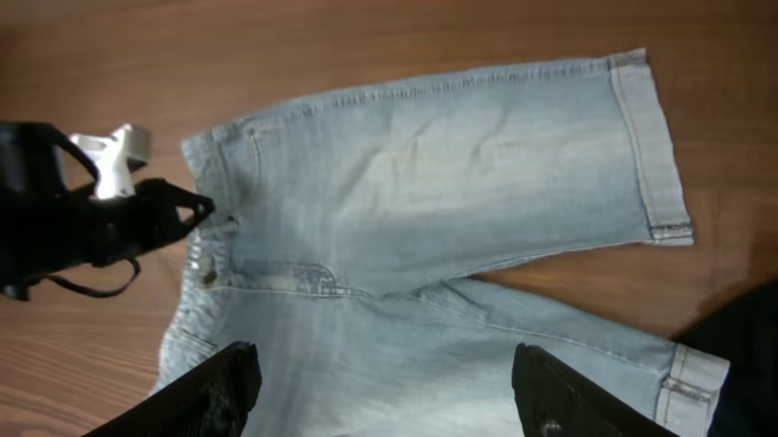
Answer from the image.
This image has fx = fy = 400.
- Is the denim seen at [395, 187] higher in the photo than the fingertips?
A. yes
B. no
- A. yes
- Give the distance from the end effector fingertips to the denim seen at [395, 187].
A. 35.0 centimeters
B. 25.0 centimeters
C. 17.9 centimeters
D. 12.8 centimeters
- A. 35.0 centimeters
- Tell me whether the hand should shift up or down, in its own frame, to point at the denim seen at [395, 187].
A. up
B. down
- B. down
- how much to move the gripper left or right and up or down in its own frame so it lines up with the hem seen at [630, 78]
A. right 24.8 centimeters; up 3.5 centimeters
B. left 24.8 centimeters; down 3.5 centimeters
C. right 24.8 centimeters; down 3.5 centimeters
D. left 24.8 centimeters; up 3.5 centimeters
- A. right 24.8 centimeters; up 3.5 centimeters
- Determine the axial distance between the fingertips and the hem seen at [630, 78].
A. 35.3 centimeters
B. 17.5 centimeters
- A. 35.3 centimeters
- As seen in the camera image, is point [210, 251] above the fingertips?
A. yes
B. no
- A. yes
